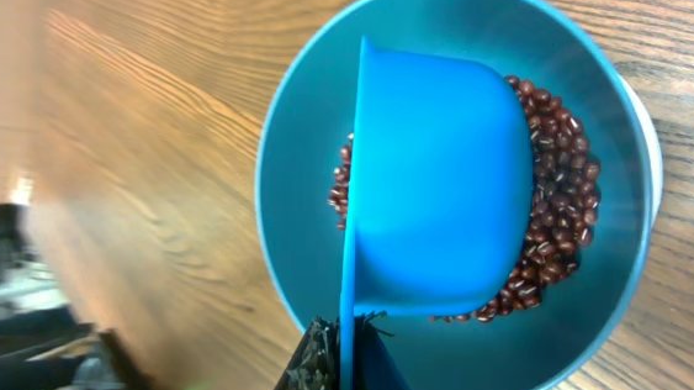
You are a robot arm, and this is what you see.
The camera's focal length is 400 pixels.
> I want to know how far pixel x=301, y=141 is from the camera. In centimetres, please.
21.9 cm.
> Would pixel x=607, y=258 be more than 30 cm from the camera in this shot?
no
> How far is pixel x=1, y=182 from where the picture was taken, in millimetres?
Close to 752 mm.
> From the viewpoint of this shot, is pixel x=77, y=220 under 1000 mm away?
yes
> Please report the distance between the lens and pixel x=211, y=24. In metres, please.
0.398 m from the camera.
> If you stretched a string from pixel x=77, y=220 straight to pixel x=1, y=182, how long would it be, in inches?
I'd say 10.7 in.
